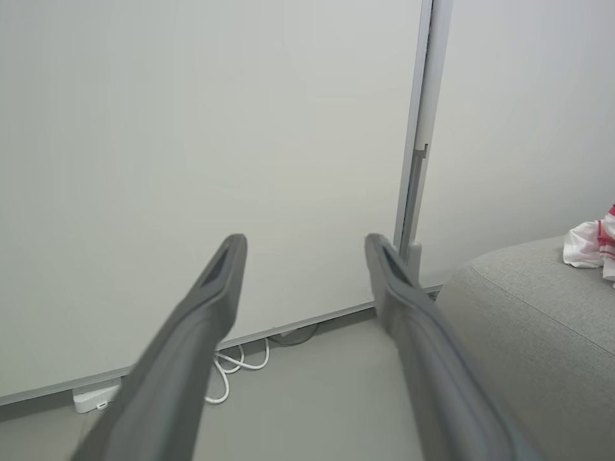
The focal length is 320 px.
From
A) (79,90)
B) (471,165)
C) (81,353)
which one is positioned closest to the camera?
(79,90)

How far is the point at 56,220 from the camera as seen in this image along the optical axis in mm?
519

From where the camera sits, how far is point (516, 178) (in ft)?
2.942

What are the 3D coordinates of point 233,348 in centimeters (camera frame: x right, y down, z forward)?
(-18.8, 30.3, 81.4)

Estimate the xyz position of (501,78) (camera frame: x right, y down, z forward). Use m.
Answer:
(0.481, -0.377, 0.739)

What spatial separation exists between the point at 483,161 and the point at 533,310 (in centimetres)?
52.4

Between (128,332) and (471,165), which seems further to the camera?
(471,165)

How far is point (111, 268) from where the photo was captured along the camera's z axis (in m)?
0.581

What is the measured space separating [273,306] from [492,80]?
765mm

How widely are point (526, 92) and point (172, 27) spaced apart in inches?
33.45

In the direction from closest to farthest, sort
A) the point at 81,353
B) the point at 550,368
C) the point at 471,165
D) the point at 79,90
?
the point at 550,368 → the point at 79,90 → the point at 81,353 → the point at 471,165

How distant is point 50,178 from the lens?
495 mm

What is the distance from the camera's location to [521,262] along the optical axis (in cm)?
51.6

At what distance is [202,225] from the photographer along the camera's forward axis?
61.4cm

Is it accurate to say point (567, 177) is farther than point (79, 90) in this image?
Yes

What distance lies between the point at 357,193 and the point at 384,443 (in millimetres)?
511

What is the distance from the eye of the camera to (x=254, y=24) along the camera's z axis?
51.7cm

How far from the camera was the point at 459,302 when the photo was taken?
53.7 centimetres

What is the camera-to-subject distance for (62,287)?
1.838 feet

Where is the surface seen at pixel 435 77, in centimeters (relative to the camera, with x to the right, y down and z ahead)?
(29.0, -34.5, 68.0)

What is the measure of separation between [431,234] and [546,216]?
496 mm

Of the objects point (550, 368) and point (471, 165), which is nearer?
point (550, 368)

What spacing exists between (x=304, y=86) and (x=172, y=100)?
0.238 m
